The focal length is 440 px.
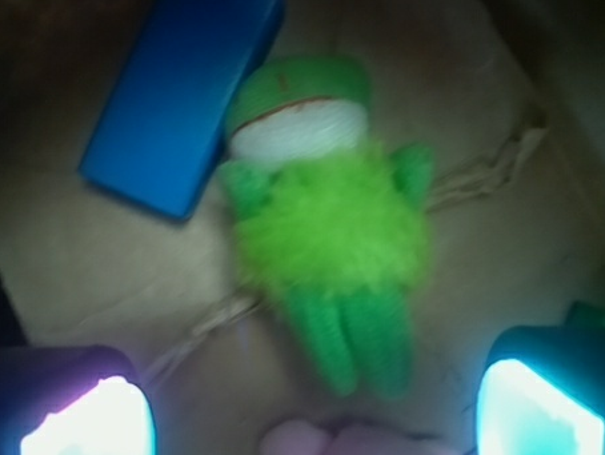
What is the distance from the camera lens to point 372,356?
0.10m

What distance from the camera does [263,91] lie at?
0.10 meters

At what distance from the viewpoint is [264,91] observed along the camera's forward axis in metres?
0.10

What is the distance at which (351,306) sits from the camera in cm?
9.7

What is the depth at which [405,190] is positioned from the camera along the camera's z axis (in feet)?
0.33
